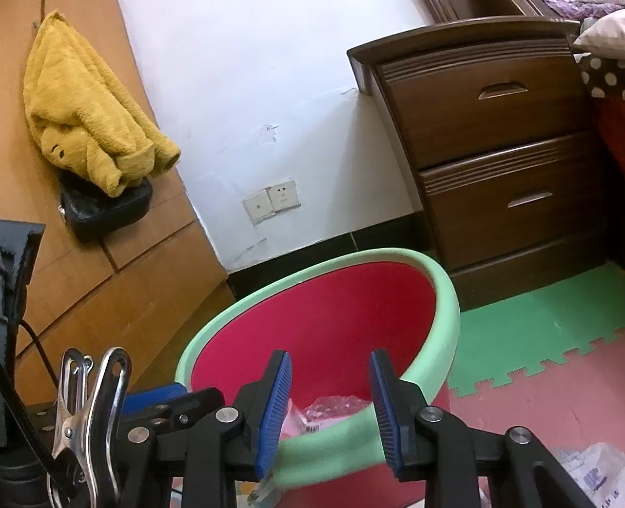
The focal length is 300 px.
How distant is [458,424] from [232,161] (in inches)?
37.11

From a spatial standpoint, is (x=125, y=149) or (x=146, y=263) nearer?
(x=125, y=149)

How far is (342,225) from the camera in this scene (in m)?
0.908

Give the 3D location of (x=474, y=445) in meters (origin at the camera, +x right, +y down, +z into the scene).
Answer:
(0.043, 0.051, 0.059)

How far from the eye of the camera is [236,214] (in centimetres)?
96.0

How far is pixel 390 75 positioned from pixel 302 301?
0.368 meters

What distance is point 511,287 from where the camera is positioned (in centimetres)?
49.5

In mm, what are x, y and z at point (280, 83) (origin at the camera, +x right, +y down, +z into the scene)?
(-101, -504, 776)

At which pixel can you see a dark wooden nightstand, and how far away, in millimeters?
(493, 144), 408 millimeters

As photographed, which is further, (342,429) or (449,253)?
(449,253)

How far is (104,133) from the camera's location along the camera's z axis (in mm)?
429

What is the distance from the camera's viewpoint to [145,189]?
1.938 feet

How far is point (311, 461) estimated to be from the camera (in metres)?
0.134

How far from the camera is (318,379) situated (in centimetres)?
37.9

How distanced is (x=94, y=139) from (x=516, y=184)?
2.494 ft

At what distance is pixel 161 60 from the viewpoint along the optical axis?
31.06 inches

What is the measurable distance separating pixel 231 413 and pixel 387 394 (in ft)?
0.158

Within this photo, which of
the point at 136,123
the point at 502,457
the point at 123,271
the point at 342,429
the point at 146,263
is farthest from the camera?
the point at 146,263
